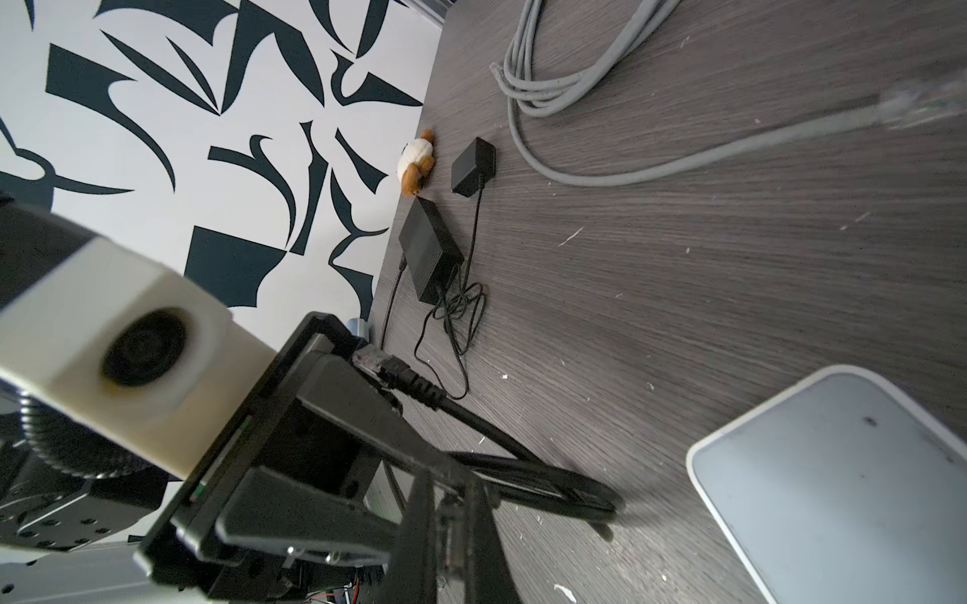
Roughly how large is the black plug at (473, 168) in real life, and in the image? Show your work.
True size ≈ 6.0 cm
Edge pixels: (453, 190), (493, 147)
Apparent size = √((493 - 453)² + (190 - 147)²) = 59 px
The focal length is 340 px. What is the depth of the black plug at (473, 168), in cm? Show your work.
Distance = focal length · true size / apparent size = 340 · 6.0 / 59 = 34.6 cm
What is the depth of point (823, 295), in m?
0.134
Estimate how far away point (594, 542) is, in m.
0.192
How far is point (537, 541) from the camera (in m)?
0.224
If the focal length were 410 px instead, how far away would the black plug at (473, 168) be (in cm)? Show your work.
Distance = focal length · true size / apparent size = 410 · 6.0 / 59 = 41.7 cm
